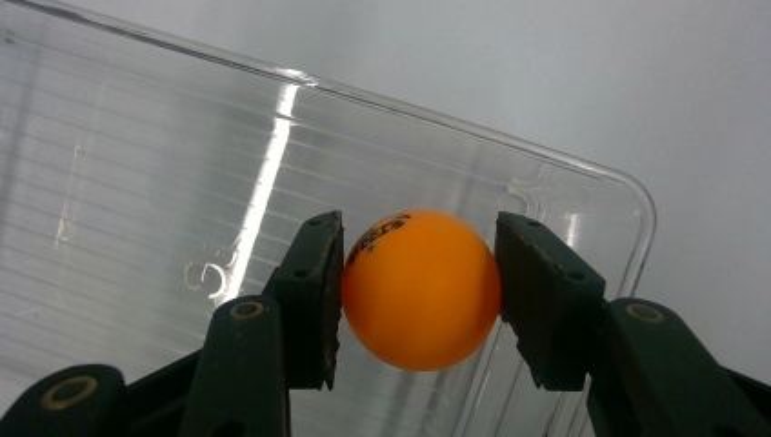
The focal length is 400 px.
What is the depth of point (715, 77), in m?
0.16
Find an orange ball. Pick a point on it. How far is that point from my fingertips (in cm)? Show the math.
Where the fingertips would meet: pixel (419, 244), depth ≈ 11.4 cm
Orange ball: pixel (420, 281), depth ≈ 7.4 cm
Forward = object depth - fingertip depth = 7.4 - 11.4 = -4.0 cm
Right of the fingertips ≈ -0.3 cm
Down from the fingertips ≈ 0.4 cm
Straight-line distance = √(forward² + right² + down²) = √((-4.0)² + (-0.3)² + 0.4²) = 4.0 cm
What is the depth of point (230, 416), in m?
0.05
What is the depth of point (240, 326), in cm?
6.2
